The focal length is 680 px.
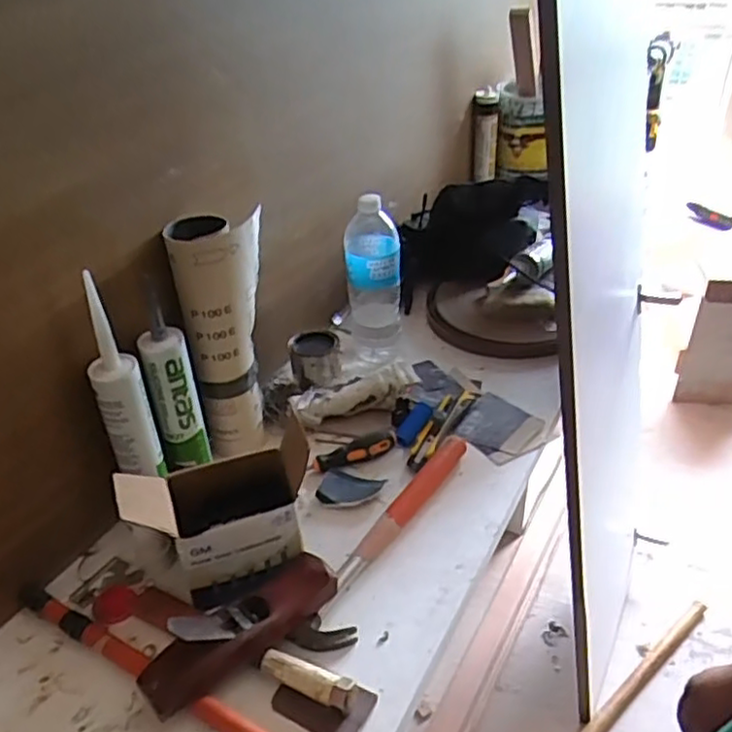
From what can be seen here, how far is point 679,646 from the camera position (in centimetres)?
143.1

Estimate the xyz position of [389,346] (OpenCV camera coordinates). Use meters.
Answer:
(0.037, -0.031, 1.049)

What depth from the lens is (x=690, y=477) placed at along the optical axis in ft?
6.094

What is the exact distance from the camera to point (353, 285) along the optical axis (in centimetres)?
98.7

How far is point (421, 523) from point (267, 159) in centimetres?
52.9

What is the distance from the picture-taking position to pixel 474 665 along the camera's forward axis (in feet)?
4.637

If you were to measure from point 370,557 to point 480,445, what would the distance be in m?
0.234

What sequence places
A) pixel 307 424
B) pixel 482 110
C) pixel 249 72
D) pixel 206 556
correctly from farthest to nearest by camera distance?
pixel 482 110 → pixel 307 424 → pixel 249 72 → pixel 206 556

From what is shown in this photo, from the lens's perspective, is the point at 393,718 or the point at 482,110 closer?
the point at 393,718

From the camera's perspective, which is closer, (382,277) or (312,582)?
(312,582)

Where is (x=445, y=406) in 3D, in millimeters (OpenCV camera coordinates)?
(106, 54, 916)

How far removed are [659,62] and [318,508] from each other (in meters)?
1.308

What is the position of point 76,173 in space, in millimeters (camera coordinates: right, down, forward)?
(-286, -190, 672)

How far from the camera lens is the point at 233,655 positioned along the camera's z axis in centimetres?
61.4

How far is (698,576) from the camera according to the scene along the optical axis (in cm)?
155.9

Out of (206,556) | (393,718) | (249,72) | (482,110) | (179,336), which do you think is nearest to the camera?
(393,718)

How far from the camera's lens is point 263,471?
2.433 ft

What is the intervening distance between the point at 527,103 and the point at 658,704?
1240 mm

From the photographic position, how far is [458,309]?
1.111 meters

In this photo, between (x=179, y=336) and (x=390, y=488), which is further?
(x=390, y=488)

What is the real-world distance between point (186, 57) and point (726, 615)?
4.963ft

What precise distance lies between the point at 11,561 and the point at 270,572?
0.853ft

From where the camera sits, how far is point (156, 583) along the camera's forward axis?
734mm
